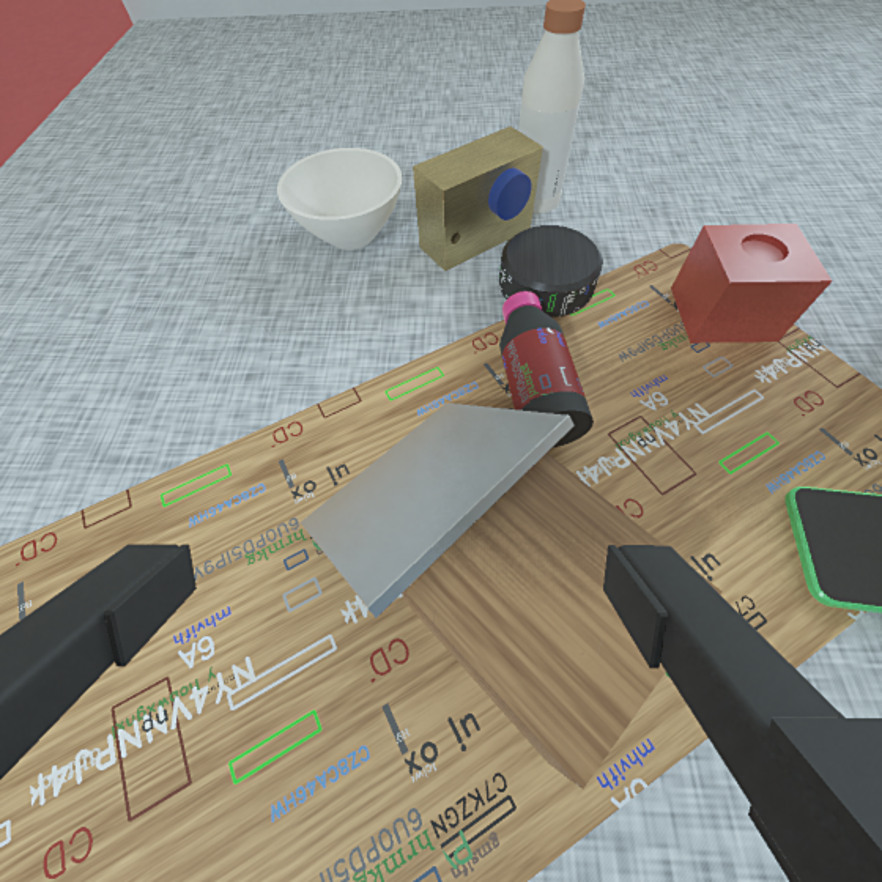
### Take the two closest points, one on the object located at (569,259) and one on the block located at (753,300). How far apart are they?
6.8 cm

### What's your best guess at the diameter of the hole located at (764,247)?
3.3 cm

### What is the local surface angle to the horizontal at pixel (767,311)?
90°

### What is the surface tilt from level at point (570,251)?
0°

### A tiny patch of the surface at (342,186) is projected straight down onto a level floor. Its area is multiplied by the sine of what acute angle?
34°

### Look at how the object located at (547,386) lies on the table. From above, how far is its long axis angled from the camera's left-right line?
83°

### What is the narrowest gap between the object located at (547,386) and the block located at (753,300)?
11.2 cm

